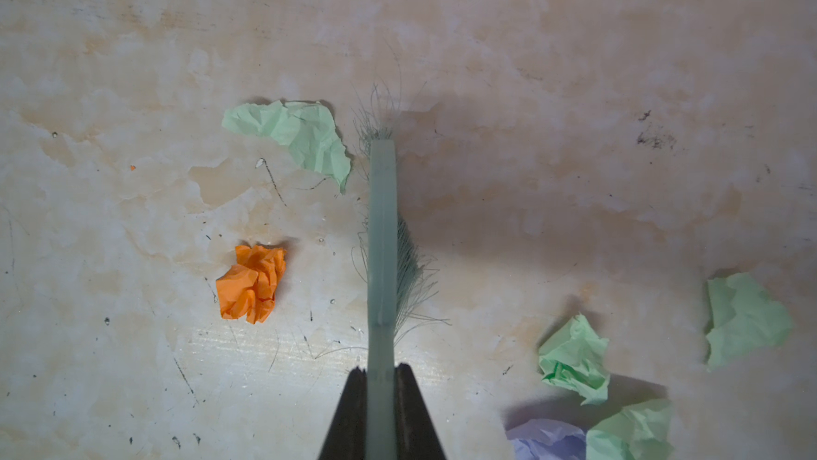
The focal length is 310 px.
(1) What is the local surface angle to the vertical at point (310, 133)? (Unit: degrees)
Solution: 89°
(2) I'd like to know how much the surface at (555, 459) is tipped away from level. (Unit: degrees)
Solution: 22°
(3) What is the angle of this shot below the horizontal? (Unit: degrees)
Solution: 84°
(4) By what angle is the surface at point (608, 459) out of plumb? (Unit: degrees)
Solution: 64°
